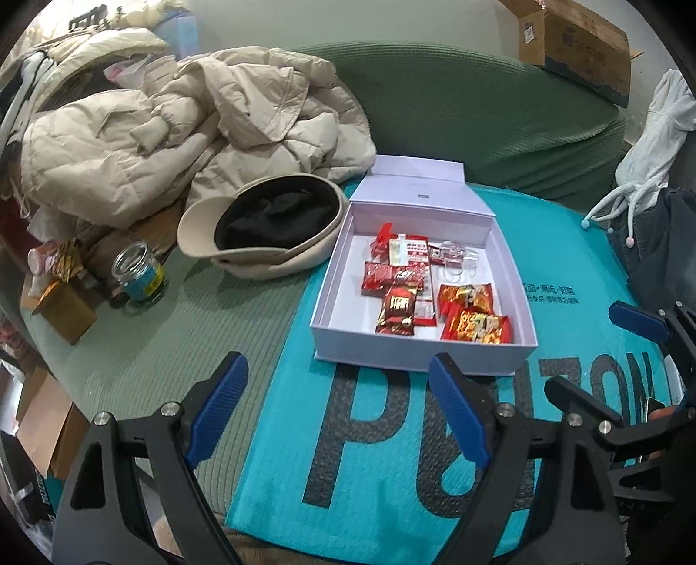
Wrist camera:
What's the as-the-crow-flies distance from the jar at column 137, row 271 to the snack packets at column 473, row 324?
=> They're about 45.9 centimeters apart.
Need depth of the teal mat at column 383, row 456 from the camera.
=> Its depth is about 20.4 centimeters.
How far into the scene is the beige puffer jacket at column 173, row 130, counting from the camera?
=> 34.8 centimeters from the camera.
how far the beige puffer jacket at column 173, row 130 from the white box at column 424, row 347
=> Looks like 50.6 centimeters.
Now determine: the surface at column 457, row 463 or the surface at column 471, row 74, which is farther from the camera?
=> That's the surface at column 471, row 74.
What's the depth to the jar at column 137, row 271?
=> About 31.9 centimeters.
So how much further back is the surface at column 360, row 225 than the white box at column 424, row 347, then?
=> It's 18.1 centimeters deeper.
